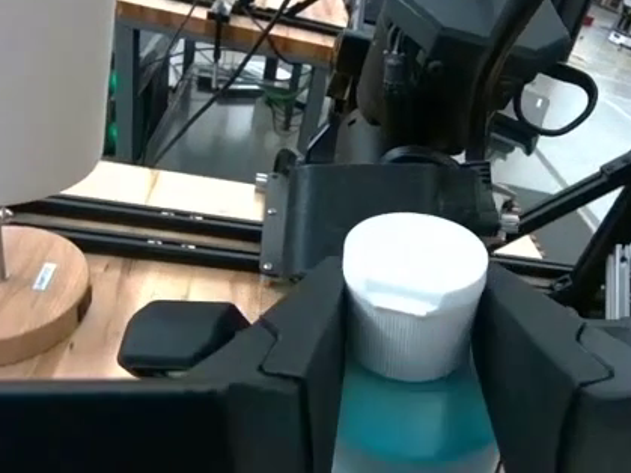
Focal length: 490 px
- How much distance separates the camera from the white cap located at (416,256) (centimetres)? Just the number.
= 9.3
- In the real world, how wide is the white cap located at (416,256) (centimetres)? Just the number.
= 2.4
